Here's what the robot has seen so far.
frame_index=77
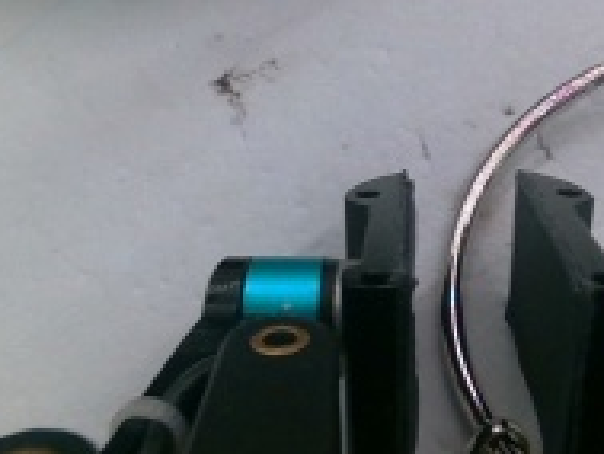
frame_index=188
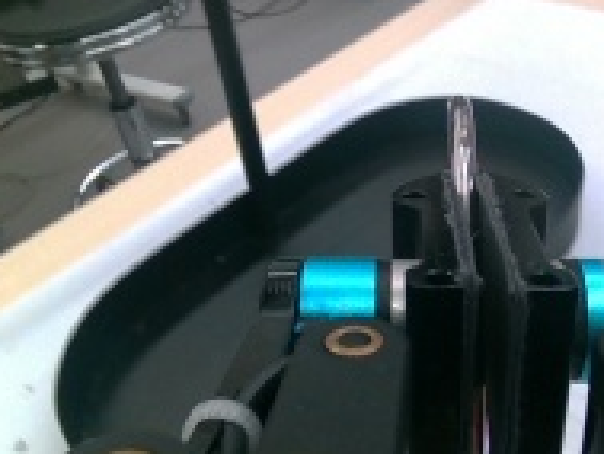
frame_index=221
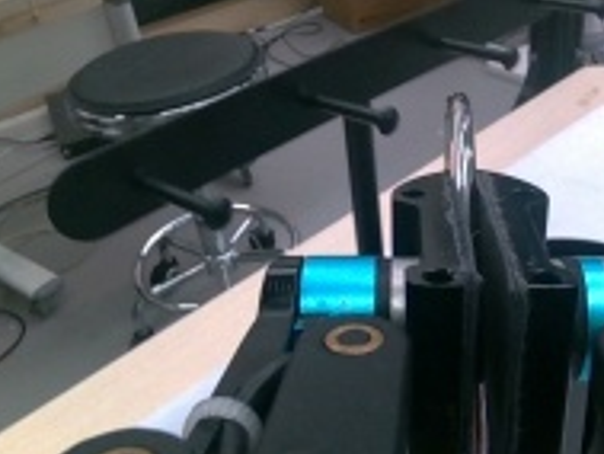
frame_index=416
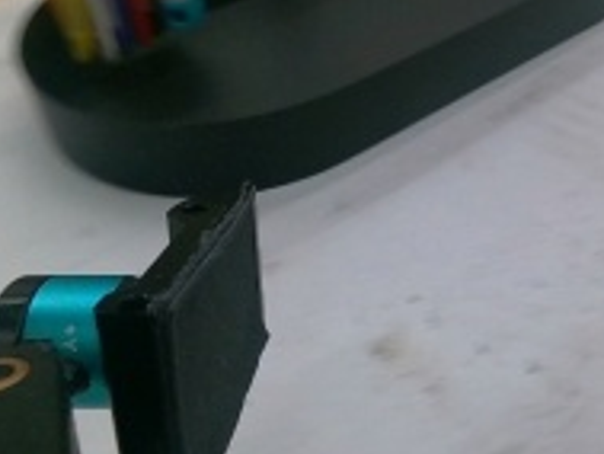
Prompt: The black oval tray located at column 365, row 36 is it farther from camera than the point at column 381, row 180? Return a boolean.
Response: True

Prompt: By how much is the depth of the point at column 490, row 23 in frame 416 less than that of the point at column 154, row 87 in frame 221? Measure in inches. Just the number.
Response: 33.1

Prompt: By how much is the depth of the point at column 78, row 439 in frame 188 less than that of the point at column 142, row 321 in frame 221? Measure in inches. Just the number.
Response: 45.7

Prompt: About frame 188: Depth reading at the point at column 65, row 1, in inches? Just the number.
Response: 45.2

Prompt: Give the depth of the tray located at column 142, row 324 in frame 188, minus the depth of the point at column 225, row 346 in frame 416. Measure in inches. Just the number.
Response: 10.6

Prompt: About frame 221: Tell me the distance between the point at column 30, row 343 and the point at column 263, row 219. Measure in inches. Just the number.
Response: 21.0

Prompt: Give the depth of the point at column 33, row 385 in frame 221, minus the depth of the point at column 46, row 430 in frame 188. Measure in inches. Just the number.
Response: 41.7

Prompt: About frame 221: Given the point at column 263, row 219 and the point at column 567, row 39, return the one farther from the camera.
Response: point at column 263, row 219

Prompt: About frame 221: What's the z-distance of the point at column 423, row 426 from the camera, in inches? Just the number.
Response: 3.4

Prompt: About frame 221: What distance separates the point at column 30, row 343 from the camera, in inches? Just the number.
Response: 58.6

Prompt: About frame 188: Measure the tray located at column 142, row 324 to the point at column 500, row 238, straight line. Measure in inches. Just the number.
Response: 11.5

